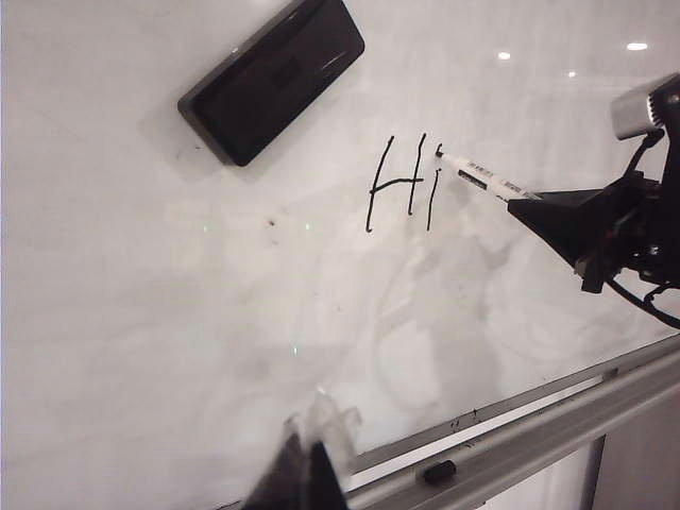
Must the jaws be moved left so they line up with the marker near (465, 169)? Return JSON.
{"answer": false}

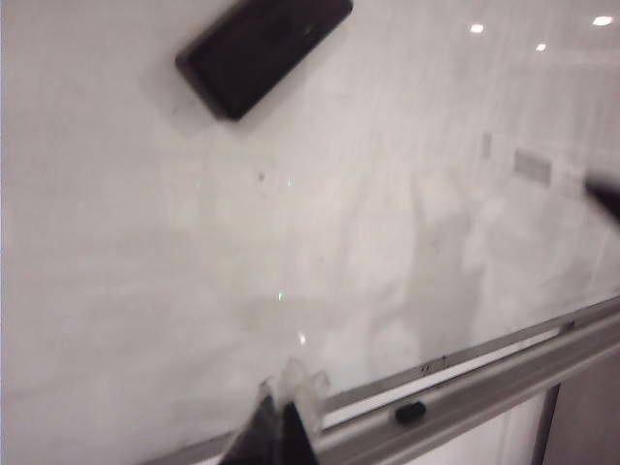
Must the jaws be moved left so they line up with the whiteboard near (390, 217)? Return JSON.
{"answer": false}

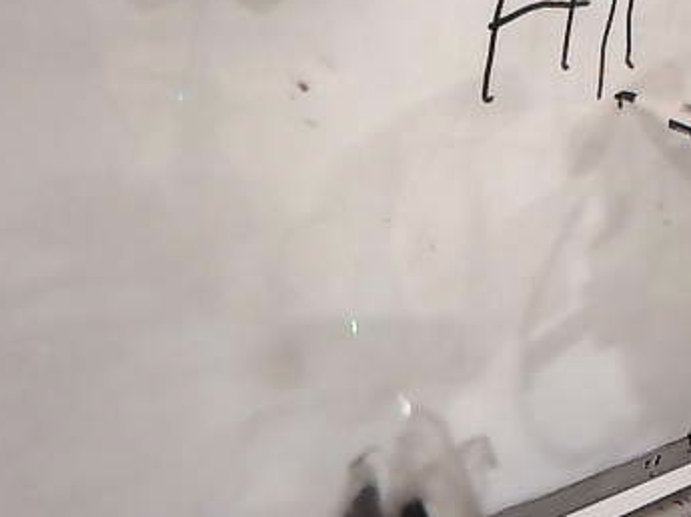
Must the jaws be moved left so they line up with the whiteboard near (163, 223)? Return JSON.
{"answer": true}

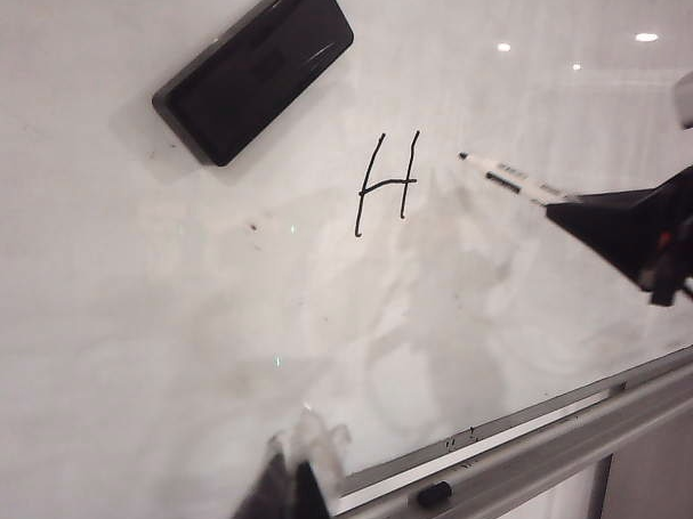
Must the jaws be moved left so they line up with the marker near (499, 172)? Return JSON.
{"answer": false}

